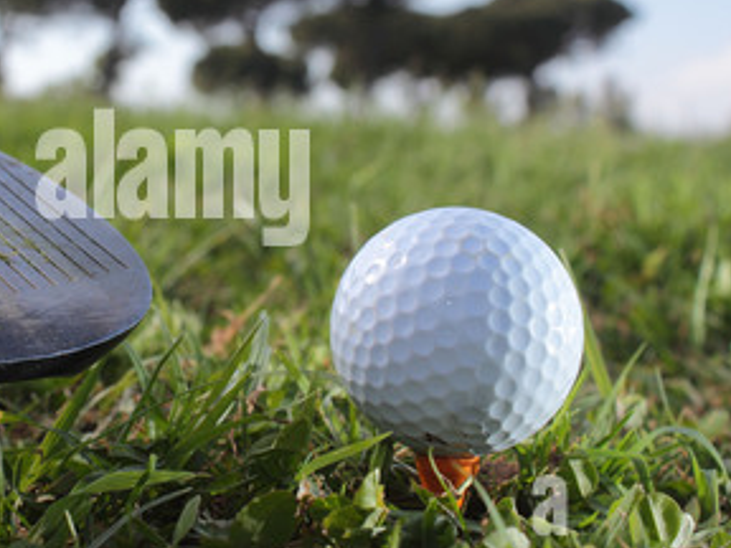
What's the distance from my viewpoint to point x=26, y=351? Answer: Approximately 8.7in.
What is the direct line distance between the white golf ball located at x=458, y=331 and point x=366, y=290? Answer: Approximately 0.8in.
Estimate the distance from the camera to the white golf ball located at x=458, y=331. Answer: Approximately 9.3in.
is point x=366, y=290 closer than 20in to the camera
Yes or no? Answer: Yes.
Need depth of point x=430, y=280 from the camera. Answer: Approximately 9.5in.
